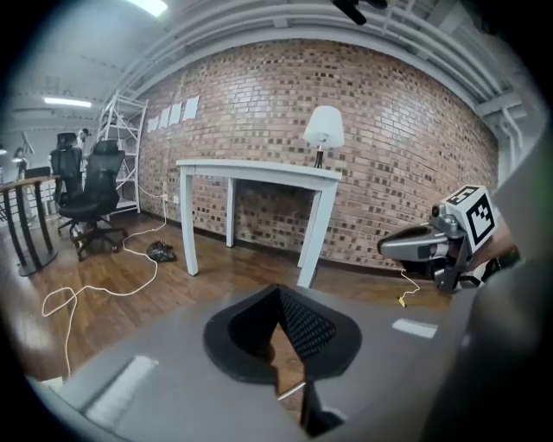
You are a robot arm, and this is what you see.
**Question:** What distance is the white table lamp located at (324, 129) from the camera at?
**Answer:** ~50.6 centimetres

